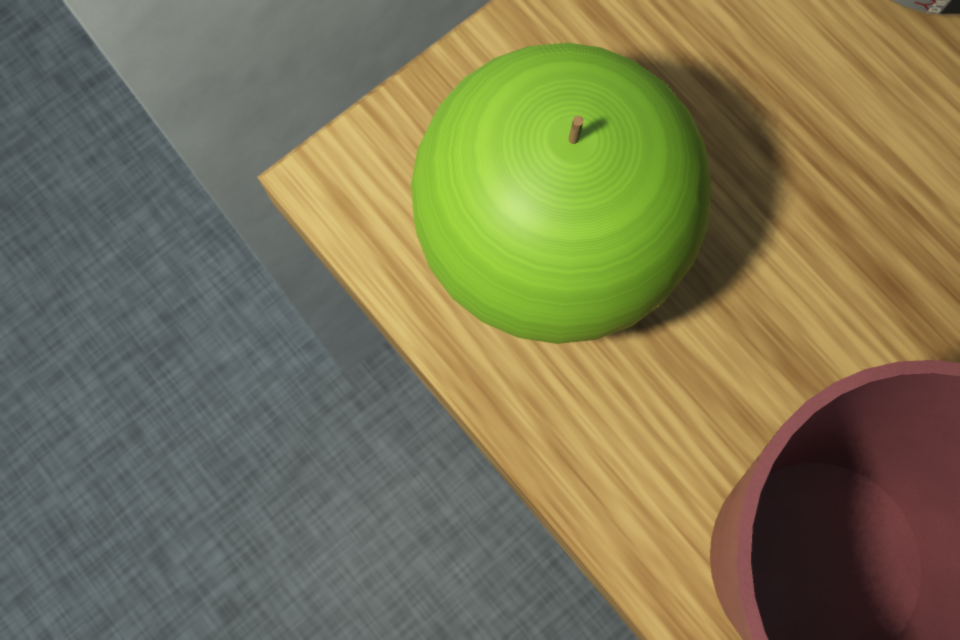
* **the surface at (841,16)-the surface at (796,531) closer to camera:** The surface at (796,531).
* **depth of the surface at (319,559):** 42 inches.
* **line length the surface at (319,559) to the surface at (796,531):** 34 inches.
